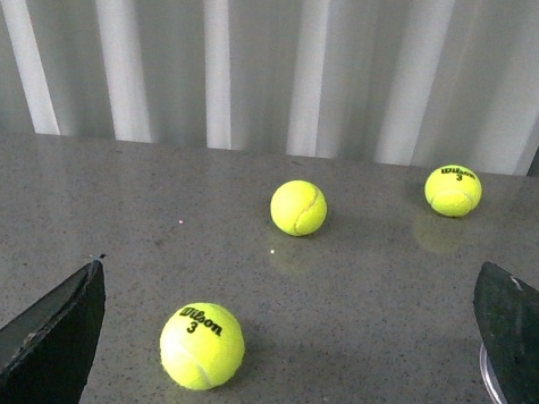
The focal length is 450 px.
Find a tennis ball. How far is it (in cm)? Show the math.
Position in the image: (201, 341)
Opposite edges: (202, 303), (202, 389)
Apparent span = 389 − 303 = 86 px
Real span ≈ 6.6 cm
Depth = focal length × real span / apparent span = 450 × 6.6 / 86 = 34.5 cm
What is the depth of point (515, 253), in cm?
54.1
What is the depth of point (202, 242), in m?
0.54
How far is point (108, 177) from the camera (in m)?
0.66
